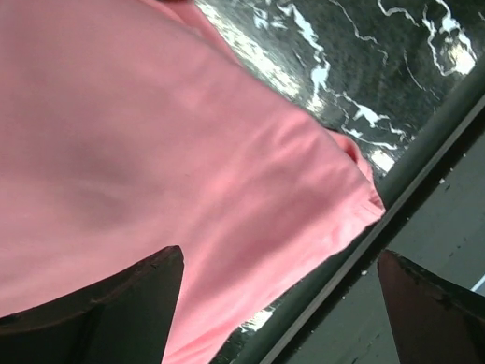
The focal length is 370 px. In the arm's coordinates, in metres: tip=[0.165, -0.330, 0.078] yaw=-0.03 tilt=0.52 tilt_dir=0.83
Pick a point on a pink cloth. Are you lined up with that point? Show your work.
Pink cloth: pixel (135, 143)
Where the gripper would land: (256, 218)
Gap right in the picture ≈ -0.048 m
Gap up in the picture ≈ 0.043 m
Picture right, in the arm's axes = (cos(yaw), sin(yaw)) = (cos(-0.03), sin(-0.03)) = (1.000, -0.030)
Picture up, in the arm's axes = (-sin(yaw), cos(yaw)) = (0.030, 1.000)
Move = gap right × picture right + gap up × picture up = -0.048 × (1.000, -0.030) + 0.043 × (0.030, 1.000) = (-0.047, 0.044) m
New position = tip + move = (0.165, -0.330) + (-0.047, 0.044) = (0.118, -0.286) m
Length of the move = √((-0.047)² + 0.044²) = 0.064 m
Lined up (within 0.02 m)? 0.064 ≥ 0.02, so no
